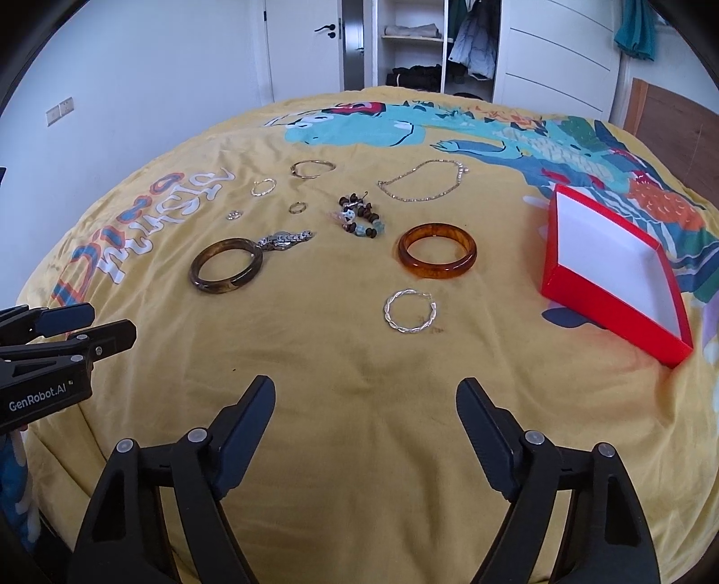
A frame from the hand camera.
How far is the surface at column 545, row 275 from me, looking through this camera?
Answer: 22.3 cm
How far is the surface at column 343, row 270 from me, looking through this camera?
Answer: 23.7 cm
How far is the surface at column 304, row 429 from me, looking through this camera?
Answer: 15.1 cm
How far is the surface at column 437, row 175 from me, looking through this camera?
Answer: 35.9 cm
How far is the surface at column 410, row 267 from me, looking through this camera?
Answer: 23.8 cm
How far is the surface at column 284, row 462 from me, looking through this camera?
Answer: 13.7 cm
